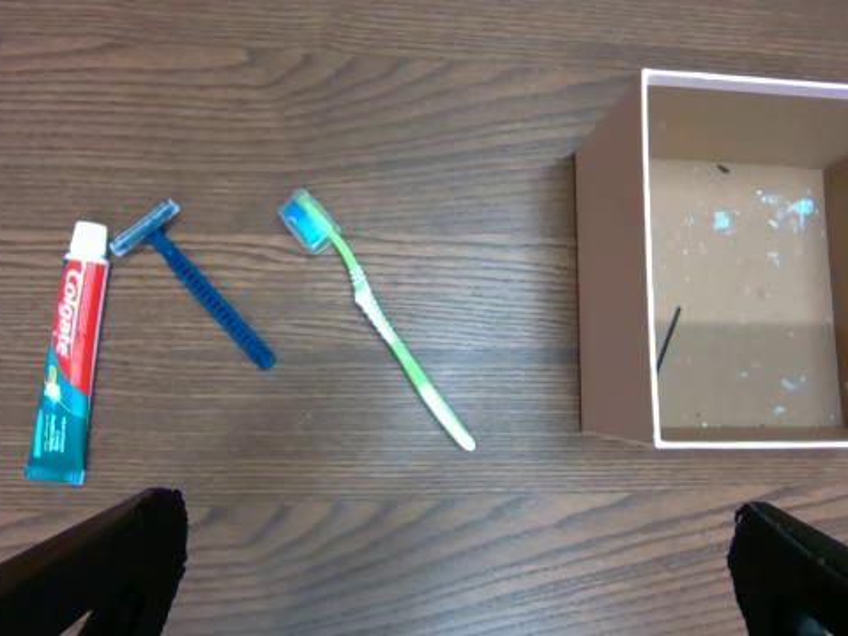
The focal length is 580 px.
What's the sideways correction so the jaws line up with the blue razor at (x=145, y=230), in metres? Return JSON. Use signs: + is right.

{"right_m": -0.178}

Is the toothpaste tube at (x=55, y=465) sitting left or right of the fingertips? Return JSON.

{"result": "left"}

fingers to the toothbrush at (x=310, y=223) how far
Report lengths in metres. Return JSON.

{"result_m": 0.279}

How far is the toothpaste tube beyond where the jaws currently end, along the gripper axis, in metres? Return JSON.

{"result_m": 0.173}

